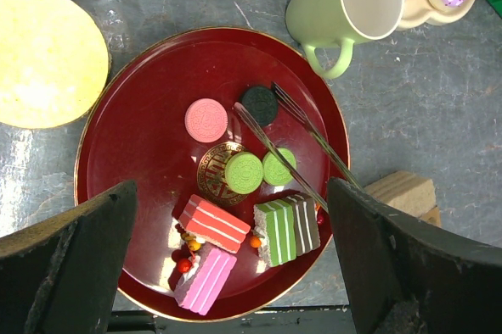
The gripper backs away from the plate located at 137,141 by moving to the right.
Which way the plate located at 137,141 moves to reach the yellow disc located at 26,52, left or right in the image: left.
Vertical direction in the photo, the yellow disc located at 26,52 to the plate located at 137,141: down.
